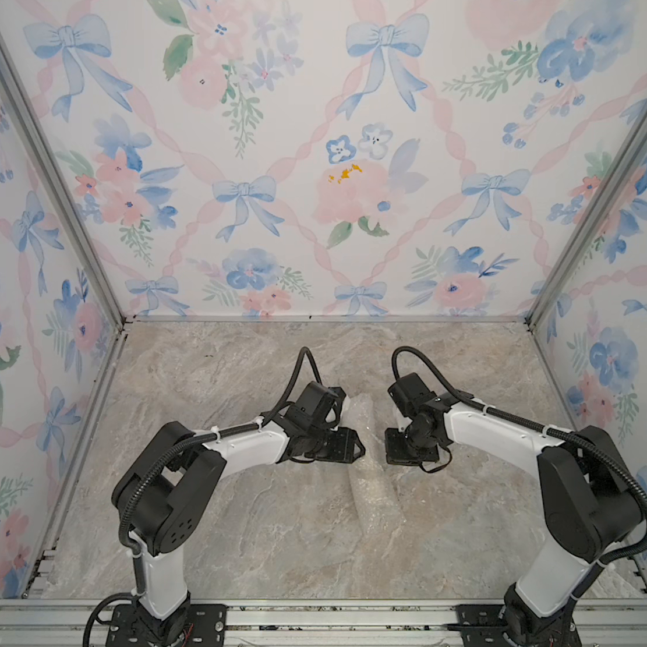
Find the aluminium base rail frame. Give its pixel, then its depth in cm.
(17, 631), 76.5 cm
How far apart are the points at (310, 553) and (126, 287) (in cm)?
82.5
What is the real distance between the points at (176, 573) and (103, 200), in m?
0.809
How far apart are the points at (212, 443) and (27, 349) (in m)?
0.545
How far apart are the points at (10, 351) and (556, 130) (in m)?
1.140
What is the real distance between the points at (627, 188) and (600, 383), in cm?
42.3
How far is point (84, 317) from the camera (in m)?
1.089
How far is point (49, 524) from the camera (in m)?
0.913
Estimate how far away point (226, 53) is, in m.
0.780
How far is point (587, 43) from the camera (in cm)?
76.3
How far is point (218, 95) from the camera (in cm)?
82.8
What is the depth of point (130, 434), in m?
0.998
